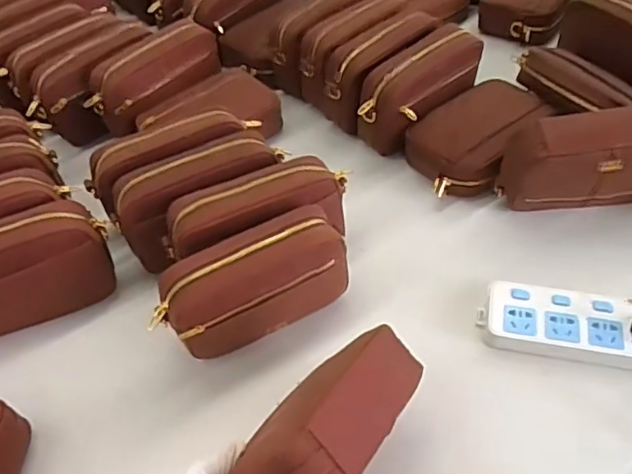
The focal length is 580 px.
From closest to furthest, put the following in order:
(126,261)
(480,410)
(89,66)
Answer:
(480,410)
(126,261)
(89,66)

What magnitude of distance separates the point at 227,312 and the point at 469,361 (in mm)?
249

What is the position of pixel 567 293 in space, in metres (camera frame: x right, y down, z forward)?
(0.268, 0.060, 0.616)

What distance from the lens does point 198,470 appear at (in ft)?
1.40

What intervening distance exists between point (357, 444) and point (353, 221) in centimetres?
35.1

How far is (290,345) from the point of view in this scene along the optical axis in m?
0.63

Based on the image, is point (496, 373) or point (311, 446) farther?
point (496, 373)

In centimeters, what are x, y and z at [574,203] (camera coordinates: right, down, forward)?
(30.8, -3.9, 68.8)

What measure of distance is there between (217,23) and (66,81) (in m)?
0.25

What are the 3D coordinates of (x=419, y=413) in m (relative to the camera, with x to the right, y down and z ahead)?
(0.101, 0.172, 0.562)

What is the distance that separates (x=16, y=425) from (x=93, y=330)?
126 mm

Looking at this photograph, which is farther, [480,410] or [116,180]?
[116,180]

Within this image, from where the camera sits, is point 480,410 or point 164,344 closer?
point 480,410

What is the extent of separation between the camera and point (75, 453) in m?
0.57

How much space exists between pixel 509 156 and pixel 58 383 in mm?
562

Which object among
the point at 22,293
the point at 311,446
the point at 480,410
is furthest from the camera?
the point at 22,293

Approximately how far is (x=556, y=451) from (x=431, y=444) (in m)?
0.11

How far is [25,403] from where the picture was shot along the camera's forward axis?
0.60 m

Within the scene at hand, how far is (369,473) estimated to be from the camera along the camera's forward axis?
53.6 cm

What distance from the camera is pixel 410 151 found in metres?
0.75

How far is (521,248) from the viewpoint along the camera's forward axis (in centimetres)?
70.1

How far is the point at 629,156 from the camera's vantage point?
615 mm

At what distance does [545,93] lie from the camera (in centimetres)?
76.6
